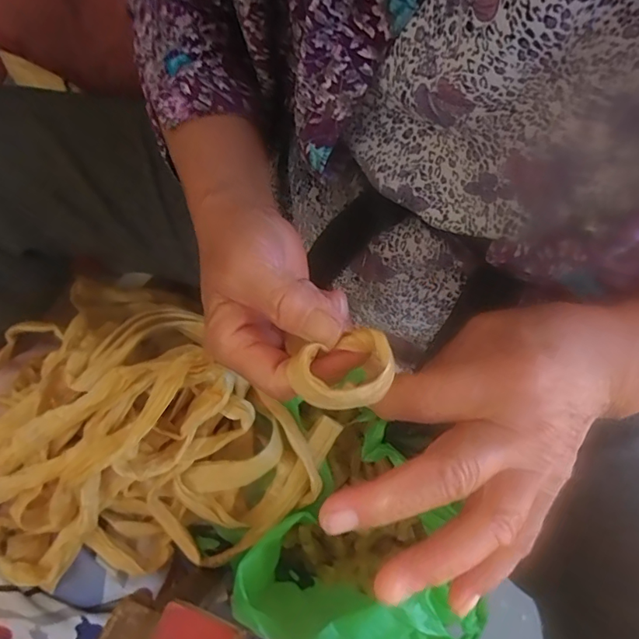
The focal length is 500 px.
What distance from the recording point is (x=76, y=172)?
43.9cm

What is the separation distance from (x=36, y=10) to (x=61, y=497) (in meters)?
0.462

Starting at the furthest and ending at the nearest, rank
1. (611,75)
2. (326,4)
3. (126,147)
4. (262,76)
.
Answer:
(126,147), (262,76), (326,4), (611,75)

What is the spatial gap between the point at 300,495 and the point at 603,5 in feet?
1.453

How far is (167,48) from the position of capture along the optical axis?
1.040 ft

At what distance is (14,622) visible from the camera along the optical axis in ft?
1.654

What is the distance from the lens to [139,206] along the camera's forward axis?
44.4 centimetres

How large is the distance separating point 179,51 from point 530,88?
21.6 cm

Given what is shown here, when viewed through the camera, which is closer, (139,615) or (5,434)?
(139,615)

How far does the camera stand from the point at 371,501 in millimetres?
185

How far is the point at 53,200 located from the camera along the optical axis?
0.449 metres

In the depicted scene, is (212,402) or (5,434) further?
(5,434)

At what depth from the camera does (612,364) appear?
23.0 centimetres

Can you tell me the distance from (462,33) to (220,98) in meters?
0.157

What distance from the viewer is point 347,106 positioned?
27.1cm

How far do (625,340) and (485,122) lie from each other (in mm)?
125

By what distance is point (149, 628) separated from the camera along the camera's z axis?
0.924ft

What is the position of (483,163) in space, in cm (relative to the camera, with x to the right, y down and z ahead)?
(9.2, -8.7, 27.8)

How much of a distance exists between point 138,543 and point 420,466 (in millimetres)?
449

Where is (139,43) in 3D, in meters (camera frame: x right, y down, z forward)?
(-0.119, -0.183, 0.330)

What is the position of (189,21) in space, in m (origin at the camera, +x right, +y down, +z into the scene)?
(-0.084, -0.191, 0.320)

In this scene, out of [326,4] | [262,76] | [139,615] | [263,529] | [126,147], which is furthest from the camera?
[263,529]
